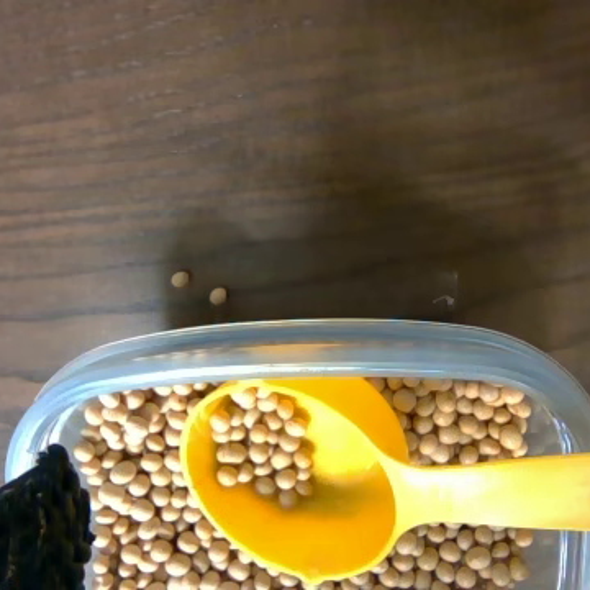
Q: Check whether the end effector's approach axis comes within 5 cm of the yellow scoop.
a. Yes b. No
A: b
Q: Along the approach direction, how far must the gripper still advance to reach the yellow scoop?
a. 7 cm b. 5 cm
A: b
